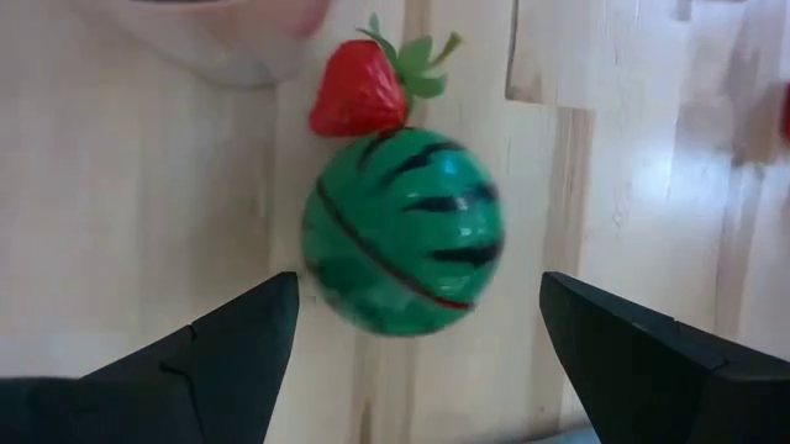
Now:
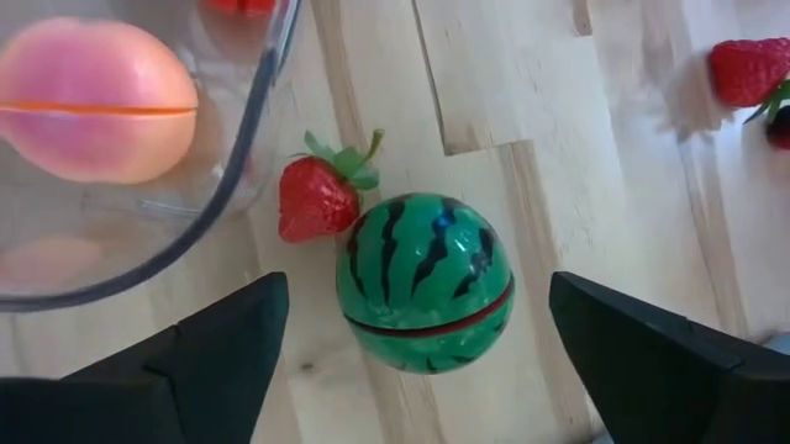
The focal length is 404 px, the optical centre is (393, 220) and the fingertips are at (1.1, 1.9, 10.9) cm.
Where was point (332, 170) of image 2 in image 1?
[394, 63]
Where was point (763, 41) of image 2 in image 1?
out of view
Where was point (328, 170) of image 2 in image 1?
[391, 61]
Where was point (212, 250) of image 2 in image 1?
[229, 114]
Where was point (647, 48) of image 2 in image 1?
[736, 56]
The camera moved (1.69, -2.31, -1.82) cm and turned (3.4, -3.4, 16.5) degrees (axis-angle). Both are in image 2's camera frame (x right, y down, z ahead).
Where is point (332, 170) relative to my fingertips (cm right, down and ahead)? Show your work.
Same point in image 1: (394, 63)
Lens distortion: small
Corrected for the turn = (394, 63) rotated by (-3.4, 3.4, -16.5) degrees = (377, 92)
Disparity in y = 92 - 170 = -78 px
Pixels from centre = 92 - 220 = -128 px
Depth = (focal length * move down - pixels from centre * move ahead) / disparity = (404 * (-2.31) - (-128) * (-1.82)) / (-78) = (-933.24 - 232.96) / (-78) = -1166.2 / (-78) = 15.0 cm
Right of the camera = (x - centre x) * depth / focal length = (332 - 393) * 15.0 / 404 = -2.3 cm
Down from the camera = (y - centre y) * depth / focal length = (170 - 220) * 15.0 / 404 = -1.9 cm
Offset = (right, down, depth) - fingertips = (-2.3, -1.9, 15.0) - (1.1, 1.9, 10.9) = (-3.4, -3.8, 4.1) cm
Between the fingers? no
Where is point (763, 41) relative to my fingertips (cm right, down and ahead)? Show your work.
Same point in image 1: out of view, so can't triangulate
Depth ≈ 19.2 cm
Right of the camera ≈ 17.8 cm
Down from the camera ≈ -8.6 cm
Offset = (right, down, depth) - fingertips = (17.8, -8.6, 19.2) - (1.1, 1.9, 10.9) = (16.7, -10.5, 8.3) cm
Between the fingers? no
